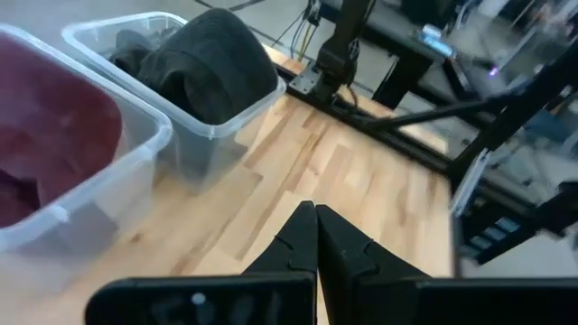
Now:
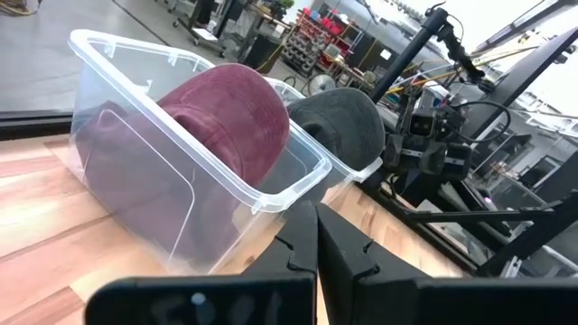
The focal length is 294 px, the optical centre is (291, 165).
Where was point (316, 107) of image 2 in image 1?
[184, 45]
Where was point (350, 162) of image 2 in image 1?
[235, 104]
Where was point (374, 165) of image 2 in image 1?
[269, 100]
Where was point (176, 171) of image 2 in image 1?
out of view
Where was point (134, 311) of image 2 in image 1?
on the gripper
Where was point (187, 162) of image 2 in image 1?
out of view
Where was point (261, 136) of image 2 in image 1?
[81, 119]
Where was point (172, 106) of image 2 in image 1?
out of view
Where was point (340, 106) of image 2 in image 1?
[210, 36]
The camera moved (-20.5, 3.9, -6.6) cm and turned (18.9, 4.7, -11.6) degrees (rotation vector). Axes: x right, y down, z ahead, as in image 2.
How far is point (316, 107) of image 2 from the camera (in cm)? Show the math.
Same point in image 1: (184, 45)
Lens distortion: small
Corrected for the turn = (184, 45) rotated by (-18.9, -4.7, 11.6) degrees = (182, 126)
Shift in x = 182 - 316 = -134 px
Pixels from centre = 182 - 291 = -109 px
Depth = (focal length · move right - pixels from centre · move ahead) / shift = (294 · (-20.5) - (-109) · (-6.6)) / (-134) = (-6027 - 719.4) / (-134) = -6746.4 / (-134) = 50.3 cm
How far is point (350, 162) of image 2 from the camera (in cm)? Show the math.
Same point in image 1: (235, 104)
Lens distortion: small
Corrected for the turn = (235, 104) rotated by (-18.9, -4.7, 11.6) degrees = (215, 189)
Shift in x = 215 - 350 = -135 px
Pixels from centre = 215 - 291 = -76 px
Depth = (focal length · move right - pixels from centre · move ahead) / shift = (294 · (-20.5) - (-76) · (-6.6)) / (-135) = (-6027 - 501.6) / (-135) = -6528.6 / (-135) = 48.4 cm
